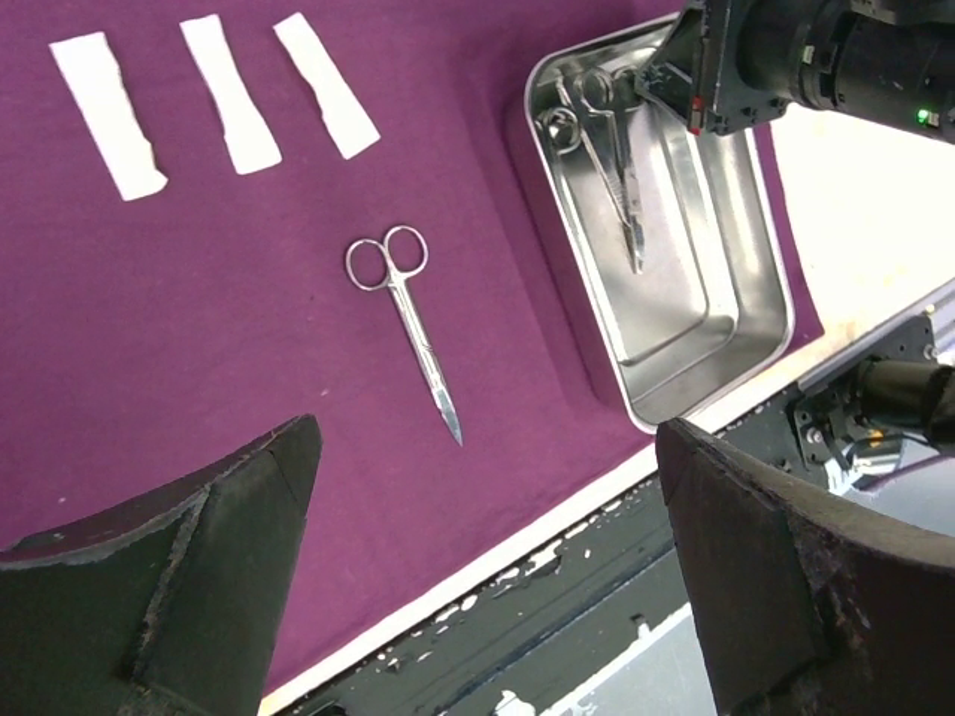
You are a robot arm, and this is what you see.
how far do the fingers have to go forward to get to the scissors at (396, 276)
Approx. 17.2 cm.

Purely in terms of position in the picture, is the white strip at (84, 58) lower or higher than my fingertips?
Higher.

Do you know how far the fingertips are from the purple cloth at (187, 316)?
Approx. 21.5 cm.

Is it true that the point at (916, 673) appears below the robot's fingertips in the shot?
Yes.

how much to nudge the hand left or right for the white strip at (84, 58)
Left: 18.6 cm.

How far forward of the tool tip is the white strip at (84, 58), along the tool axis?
Approx. 19.2 cm.

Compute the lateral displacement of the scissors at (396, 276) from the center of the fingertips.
Left: 5.4 cm.

